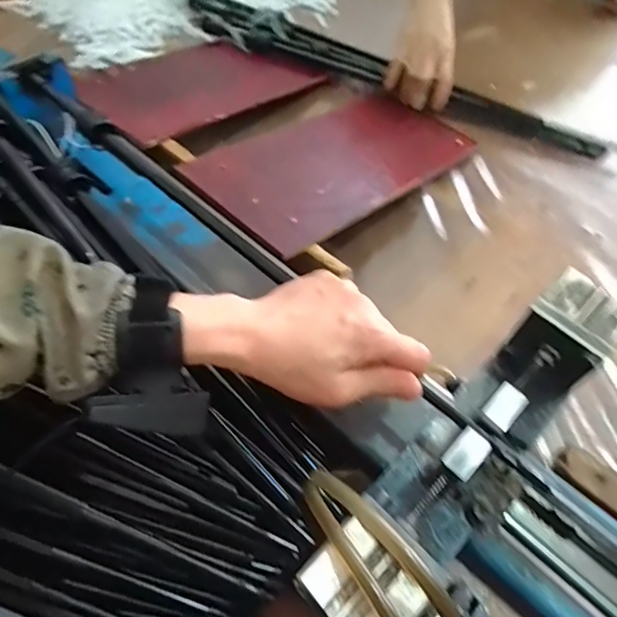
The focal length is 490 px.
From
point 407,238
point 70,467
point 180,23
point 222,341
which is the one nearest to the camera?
point 222,341

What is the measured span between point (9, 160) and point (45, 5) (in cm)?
53.0

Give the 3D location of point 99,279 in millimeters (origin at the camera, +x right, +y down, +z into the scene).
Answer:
(-117, -16, 274)

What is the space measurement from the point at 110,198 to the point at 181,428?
0.910 ft

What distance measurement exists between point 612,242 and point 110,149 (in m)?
0.56

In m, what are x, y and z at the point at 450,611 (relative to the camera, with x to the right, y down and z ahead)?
(0.066, 0.141, 0.229)

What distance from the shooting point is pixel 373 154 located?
585 millimetres

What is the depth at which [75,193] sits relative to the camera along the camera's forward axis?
44.4 cm

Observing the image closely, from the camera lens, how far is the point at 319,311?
30.4 cm

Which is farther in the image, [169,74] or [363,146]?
[169,74]

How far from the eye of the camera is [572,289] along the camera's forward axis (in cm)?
33.4

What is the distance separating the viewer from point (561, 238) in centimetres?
57.6

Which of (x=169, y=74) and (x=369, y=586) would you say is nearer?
(x=369, y=586)

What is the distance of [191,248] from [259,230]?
0.214 feet

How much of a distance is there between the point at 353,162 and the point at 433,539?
0.40 metres

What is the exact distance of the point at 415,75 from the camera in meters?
0.65

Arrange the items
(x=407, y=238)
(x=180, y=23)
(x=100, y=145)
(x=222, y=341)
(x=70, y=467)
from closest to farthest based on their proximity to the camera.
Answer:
(x=222, y=341), (x=70, y=467), (x=100, y=145), (x=407, y=238), (x=180, y=23)

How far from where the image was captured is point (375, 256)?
1.869 ft

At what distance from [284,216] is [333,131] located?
178mm

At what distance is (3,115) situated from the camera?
434mm

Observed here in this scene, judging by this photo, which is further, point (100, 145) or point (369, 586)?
point (100, 145)

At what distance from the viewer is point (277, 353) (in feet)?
0.94

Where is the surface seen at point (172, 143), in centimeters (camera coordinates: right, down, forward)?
(-15.3, -18.6, 55.3)
